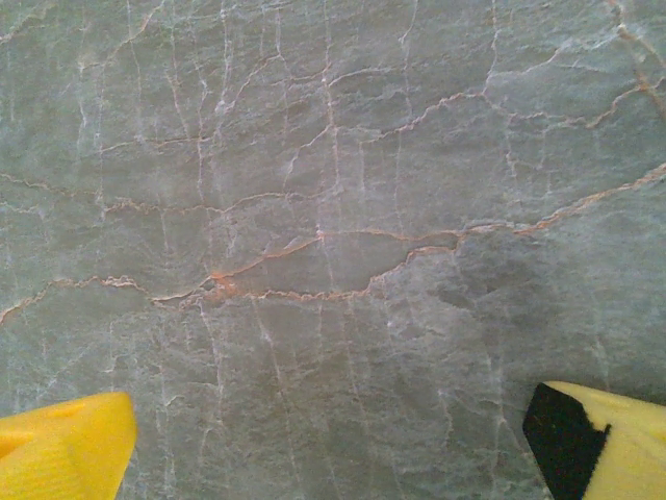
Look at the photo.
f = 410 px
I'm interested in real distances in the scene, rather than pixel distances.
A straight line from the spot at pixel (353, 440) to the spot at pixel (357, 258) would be 4.8 centimetres long.
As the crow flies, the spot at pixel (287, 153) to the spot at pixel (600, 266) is 8.5 centimetres.
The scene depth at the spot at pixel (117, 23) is 15.1 centimetres.
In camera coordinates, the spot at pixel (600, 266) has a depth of 9.1 centimetres.
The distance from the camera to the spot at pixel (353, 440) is 10.8 centimetres.
